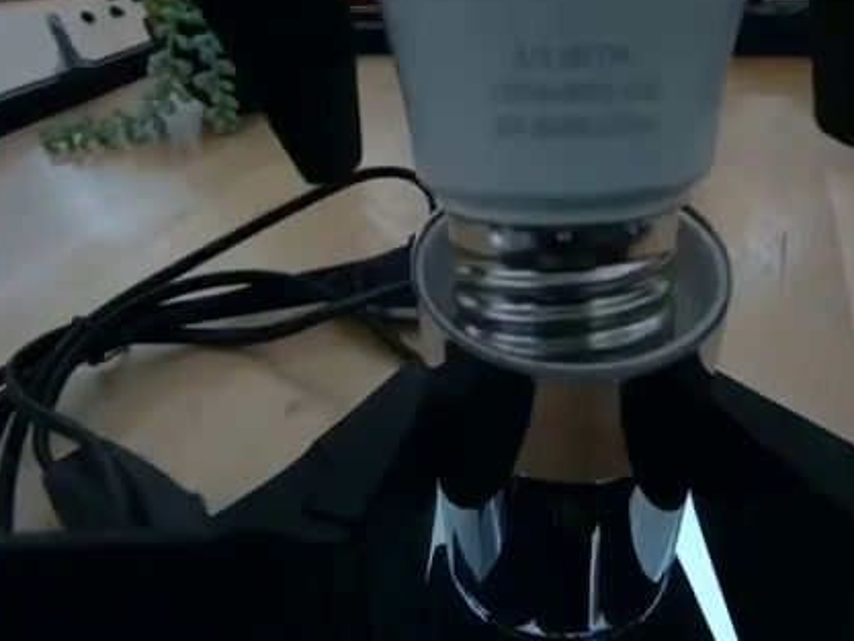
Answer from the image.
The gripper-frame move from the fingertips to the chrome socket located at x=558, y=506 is 0 cm left, 0 cm down and 2 cm back.
